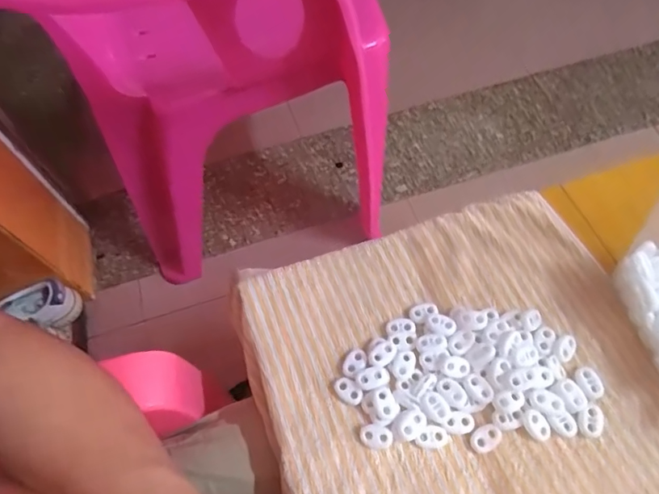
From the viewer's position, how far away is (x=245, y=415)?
15.11 inches

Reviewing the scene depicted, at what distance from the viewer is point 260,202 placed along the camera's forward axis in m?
1.02

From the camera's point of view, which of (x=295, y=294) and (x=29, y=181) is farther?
(x=29, y=181)

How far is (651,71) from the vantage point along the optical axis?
1.24 metres

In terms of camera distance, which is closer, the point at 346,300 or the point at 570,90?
the point at 346,300

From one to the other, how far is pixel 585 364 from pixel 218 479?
28.9 cm

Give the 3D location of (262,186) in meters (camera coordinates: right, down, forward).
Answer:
(-0.148, -0.132, 1.017)

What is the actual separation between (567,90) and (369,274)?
1022 millimetres

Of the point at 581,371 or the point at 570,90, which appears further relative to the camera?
the point at 570,90

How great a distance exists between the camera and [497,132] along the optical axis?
3.736 feet

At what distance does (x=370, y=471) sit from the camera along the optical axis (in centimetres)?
31.7

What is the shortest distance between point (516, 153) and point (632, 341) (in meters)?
0.86

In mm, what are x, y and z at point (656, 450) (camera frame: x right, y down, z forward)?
(220, 137, 319)

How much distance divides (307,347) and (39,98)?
3.824 ft

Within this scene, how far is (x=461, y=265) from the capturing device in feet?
1.29

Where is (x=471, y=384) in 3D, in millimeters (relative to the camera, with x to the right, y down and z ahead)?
(100, 97, 331)

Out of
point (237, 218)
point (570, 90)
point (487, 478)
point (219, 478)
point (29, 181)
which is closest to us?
point (487, 478)

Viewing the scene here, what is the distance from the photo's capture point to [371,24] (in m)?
0.62

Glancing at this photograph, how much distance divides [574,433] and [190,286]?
2.536ft

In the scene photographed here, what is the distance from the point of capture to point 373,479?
1.035ft

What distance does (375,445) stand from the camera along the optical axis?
32.0 centimetres

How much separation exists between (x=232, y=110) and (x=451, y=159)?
0.64 meters

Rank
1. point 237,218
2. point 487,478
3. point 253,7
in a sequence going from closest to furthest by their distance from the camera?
point 487,478 → point 253,7 → point 237,218
